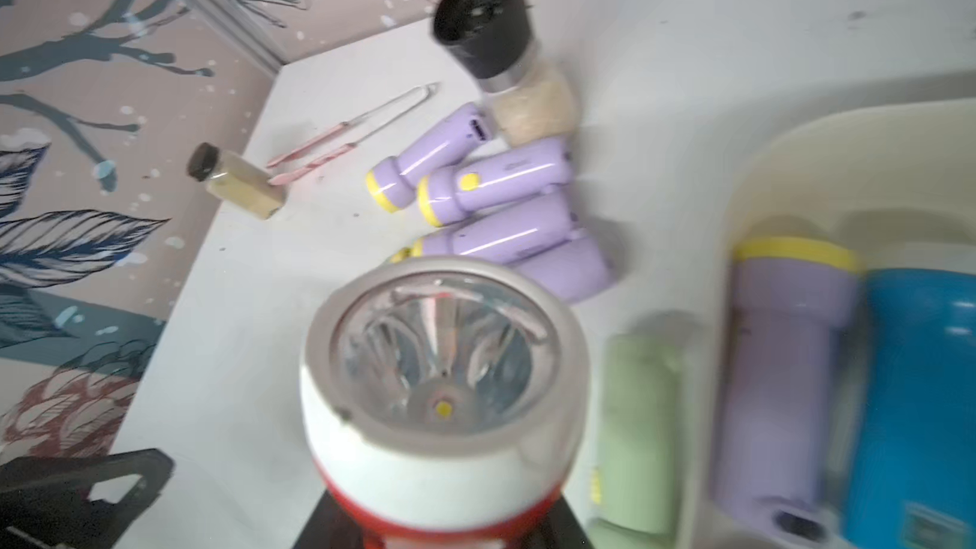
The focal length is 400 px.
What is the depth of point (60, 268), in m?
0.541
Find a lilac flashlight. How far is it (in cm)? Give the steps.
Location: (511, 176)
Opposite edges: (418, 204), (570, 159)
Apparent size = √((570 - 418)² + (204 - 159)²) = 159 px
Physical size ≈ 12.2 cm
Distance = focal length · physical size / apparent size = 400 · 12.2 / 159 = 30.7 cm
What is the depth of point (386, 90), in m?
0.500
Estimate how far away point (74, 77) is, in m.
0.538
